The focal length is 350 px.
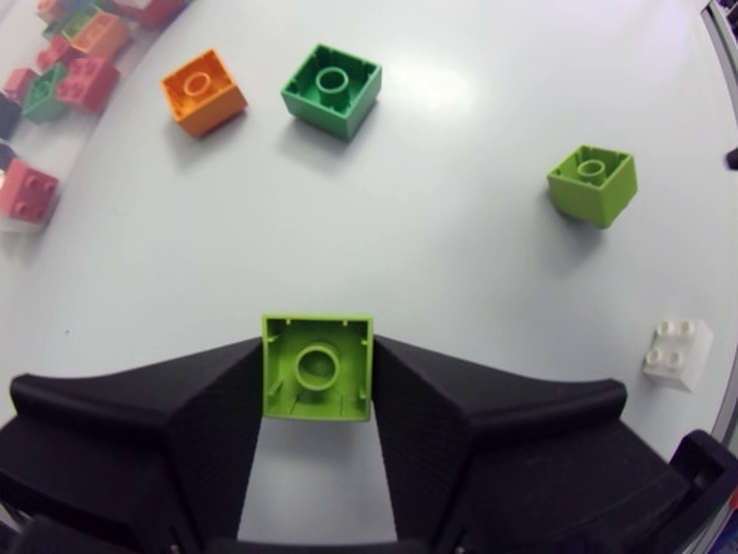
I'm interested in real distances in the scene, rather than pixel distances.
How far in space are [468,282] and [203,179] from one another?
127 millimetres

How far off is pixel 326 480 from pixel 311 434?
24 mm

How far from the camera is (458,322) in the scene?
14.0cm

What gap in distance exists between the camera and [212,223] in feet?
0.47

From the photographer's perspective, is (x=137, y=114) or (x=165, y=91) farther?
(x=137, y=114)

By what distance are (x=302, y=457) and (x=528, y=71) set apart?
0.719ft

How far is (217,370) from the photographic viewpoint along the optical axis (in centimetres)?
6.2

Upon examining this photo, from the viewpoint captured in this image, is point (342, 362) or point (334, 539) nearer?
point (342, 362)

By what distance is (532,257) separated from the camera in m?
0.14

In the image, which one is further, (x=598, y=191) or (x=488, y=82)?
(x=488, y=82)

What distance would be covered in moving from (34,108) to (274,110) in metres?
0.13

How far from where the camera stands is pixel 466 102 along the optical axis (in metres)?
0.15

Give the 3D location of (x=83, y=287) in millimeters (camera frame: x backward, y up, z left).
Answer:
(-139, -8, 149)

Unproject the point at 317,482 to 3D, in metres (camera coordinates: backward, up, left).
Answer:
(-0.134, -0.091, 0.019)

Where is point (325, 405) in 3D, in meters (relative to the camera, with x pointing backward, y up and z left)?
(-0.098, -0.038, 0.012)

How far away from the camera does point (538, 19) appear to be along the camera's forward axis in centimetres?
15.4

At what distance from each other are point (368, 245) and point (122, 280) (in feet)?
0.40

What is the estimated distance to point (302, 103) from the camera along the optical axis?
0.13 meters

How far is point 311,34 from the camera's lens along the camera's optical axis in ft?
0.49

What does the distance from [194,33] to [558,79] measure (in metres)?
0.21

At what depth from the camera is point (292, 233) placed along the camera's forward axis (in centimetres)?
14.2
